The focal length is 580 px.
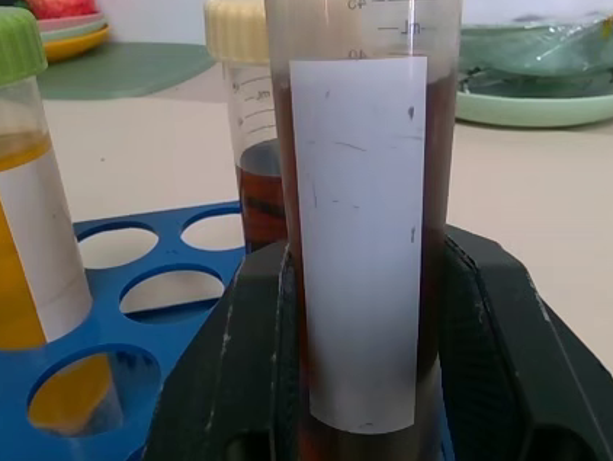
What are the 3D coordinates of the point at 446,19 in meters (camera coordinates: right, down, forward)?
(0.018, -0.027, 0.072)

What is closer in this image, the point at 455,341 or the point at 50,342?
the point at 455,341

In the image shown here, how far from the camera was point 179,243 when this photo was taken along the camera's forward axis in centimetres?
17.9

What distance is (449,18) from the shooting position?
0.072m

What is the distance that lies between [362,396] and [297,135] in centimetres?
3.9

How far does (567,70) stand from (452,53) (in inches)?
14.60

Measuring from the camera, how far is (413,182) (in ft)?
0.243

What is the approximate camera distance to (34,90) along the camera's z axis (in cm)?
12.3

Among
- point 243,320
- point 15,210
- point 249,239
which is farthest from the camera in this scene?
point 249,239

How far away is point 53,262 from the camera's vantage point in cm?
13.2

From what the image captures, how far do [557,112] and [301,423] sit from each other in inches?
13.34

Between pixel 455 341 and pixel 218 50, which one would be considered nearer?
pixel 455 341

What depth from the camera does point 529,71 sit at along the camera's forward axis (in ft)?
1.290

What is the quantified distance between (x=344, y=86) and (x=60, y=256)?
0.302ft

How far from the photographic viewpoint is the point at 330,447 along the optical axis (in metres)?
0.092

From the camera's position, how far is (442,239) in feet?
0.270

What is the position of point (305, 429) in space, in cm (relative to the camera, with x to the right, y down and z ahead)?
(0.0, 3.3, 9.5)
